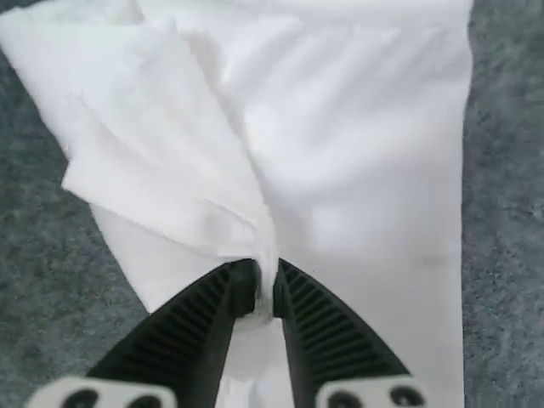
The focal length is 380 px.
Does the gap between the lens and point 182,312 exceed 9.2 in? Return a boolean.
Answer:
False
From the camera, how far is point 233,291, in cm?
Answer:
Approx. 11.6 cm.
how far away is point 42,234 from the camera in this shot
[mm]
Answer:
Approx. 140 mm.
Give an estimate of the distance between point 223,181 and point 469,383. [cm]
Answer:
Approx. 15.2 cm.
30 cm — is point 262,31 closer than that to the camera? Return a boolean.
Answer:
True
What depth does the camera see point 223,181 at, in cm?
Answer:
Approx. 13.5 cm.
